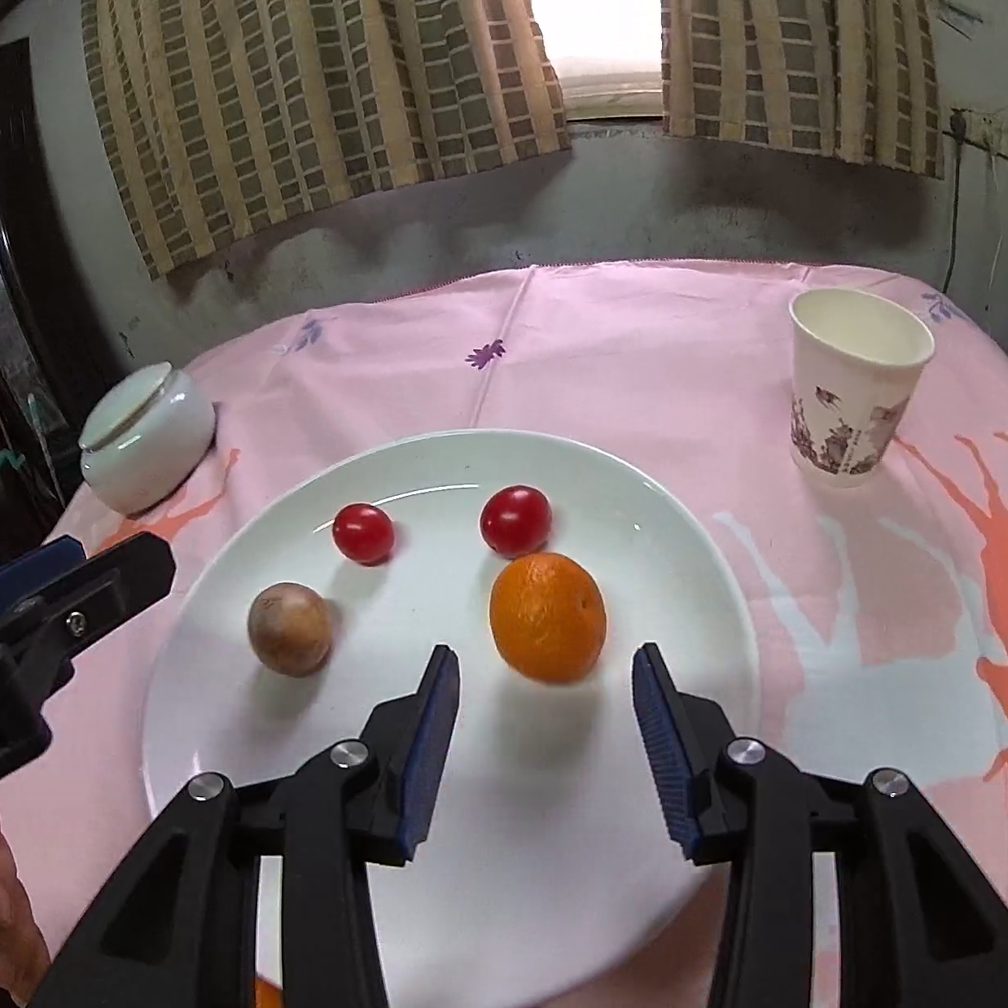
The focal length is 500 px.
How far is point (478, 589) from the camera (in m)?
0.220
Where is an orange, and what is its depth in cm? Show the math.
Position in the image: (544, 611)
Edges: (547, 553), (547, 681)
Size in the image = 681 - 553 = 128 px
Physical size: about 4.5 cm
Distance = focal length * physical size / size in the image = 500 * 4.5 / 128 = 17.6 cm
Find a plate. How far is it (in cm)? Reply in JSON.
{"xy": [548, 865], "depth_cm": 13.9}
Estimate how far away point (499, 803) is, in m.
0.157
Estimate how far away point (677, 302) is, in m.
0.352
